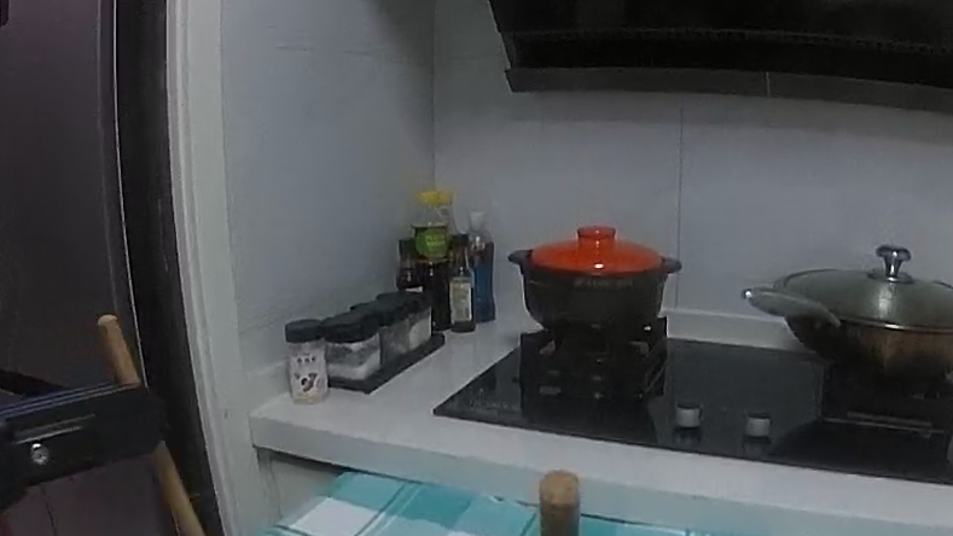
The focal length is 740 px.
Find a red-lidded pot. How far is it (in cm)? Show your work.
Position in the image: (590, 281)
Endpoints: (522, 274), (665, 281)
Size in the image = √((665 − 522)² + (281 − 274)²) = 143 px
Physical size ≈ 20.1 cm
Depth = focal length × physical size ÷ size in the image = 740 × 20.1 ÷ 143 = 104.0 cm
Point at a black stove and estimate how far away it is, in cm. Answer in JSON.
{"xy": [703, 406], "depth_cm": 99.9}
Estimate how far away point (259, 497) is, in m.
1.006
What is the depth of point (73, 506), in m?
1.164
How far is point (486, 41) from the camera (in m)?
1.281
